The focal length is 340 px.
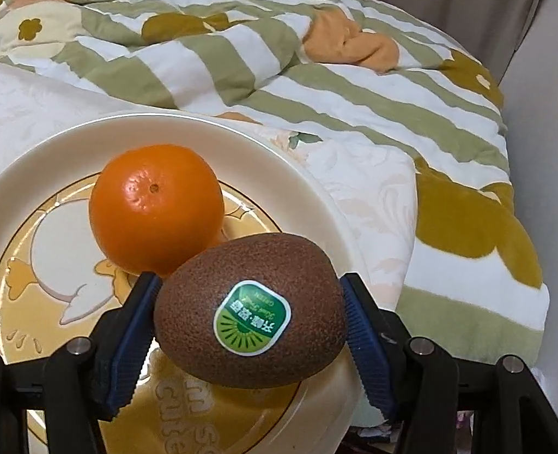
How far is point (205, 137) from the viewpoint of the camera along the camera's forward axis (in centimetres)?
17.0

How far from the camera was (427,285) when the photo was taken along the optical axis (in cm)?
30.8

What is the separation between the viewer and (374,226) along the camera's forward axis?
0.182 metres

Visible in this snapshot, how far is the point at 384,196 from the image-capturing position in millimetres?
194

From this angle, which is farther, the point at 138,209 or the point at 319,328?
the point at 138,209

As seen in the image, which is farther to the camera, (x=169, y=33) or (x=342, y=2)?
(x=342, y=2)

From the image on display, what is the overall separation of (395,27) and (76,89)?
2.751ft

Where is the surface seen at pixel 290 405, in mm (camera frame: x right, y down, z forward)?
(6, 76, 129)

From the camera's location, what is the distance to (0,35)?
481 mm

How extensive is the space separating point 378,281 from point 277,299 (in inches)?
3.47

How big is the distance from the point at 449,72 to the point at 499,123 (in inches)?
7.38

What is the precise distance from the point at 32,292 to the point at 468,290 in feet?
1.172

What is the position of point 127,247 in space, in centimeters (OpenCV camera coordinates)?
(-5.8, 0.9, 12.1)

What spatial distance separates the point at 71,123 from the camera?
0.195 meters

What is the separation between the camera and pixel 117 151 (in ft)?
0.549

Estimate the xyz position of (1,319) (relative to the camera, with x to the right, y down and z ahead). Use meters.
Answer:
(-0.134, 0.051, 0.119)

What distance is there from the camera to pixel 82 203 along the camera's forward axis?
161mm

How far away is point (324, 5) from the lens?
695 mm

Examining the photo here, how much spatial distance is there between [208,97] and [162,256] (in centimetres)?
41.4

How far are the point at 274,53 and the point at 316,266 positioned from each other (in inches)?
21.48

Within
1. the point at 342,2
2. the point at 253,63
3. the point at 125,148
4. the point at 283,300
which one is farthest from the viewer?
the point at 342,2

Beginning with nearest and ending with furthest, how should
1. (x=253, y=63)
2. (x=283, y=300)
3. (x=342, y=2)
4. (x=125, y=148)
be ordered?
1. (x=283, y=300)
2. (x=125, y=148)
3. (x=253, y=63)
4. (x=342, y=2)

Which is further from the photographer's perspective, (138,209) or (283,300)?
(138,209)
